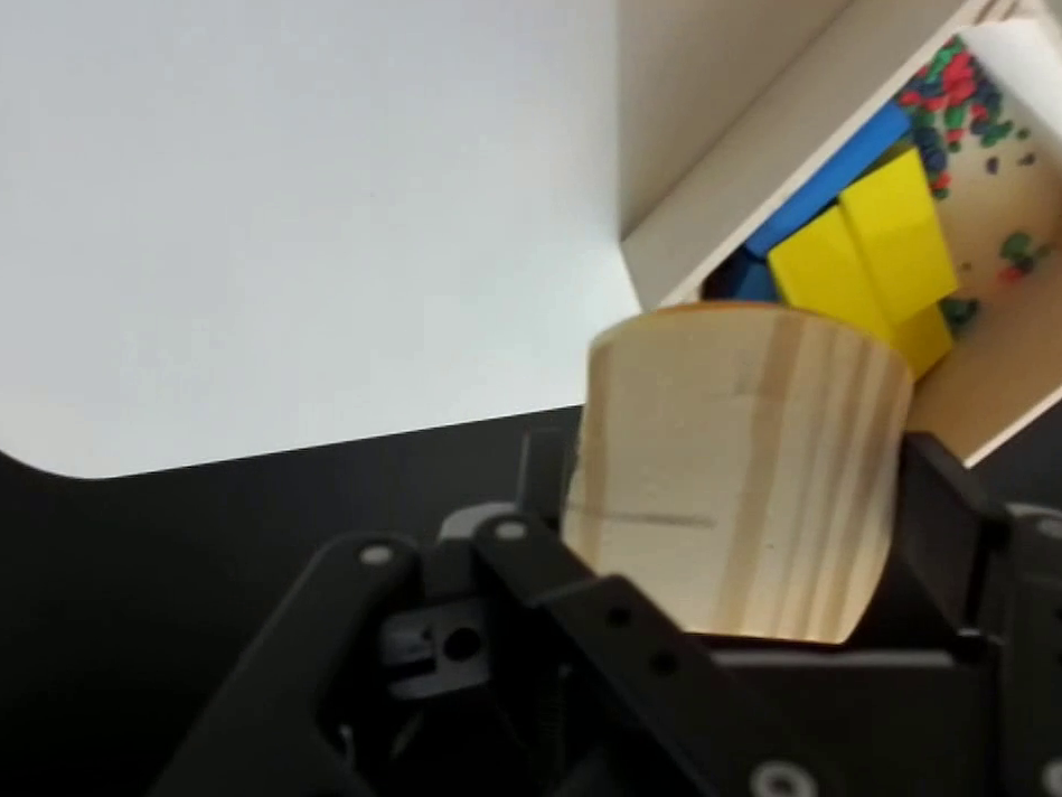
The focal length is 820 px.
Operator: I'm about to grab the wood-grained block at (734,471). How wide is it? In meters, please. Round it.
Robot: 0.06 m.
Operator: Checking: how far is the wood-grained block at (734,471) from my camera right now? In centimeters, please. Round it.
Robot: 16 cm.
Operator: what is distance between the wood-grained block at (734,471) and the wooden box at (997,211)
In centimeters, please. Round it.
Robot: 21 cm.
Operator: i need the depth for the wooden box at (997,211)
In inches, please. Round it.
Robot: 12 in.
